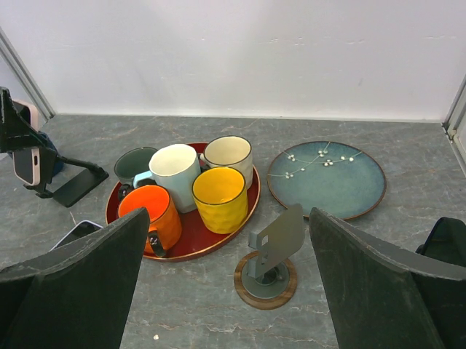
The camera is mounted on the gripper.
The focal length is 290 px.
Prompt: In the picture, would the black phone stand at column 71, row 192 be moved right or left to get to the yellow mug at column 219, row 188?
Response: Right.

Prompt: Do you think the yellow mug at column 219, row 188 is narrow enough for the gripper fingers if they open to 5 cm?
Response: No.

Prompt: Going by the photo, to move the cream mug at column 228, row 150 to where the black phone stand at column 71, row 192 is, would you go right or left?
Response: Left.

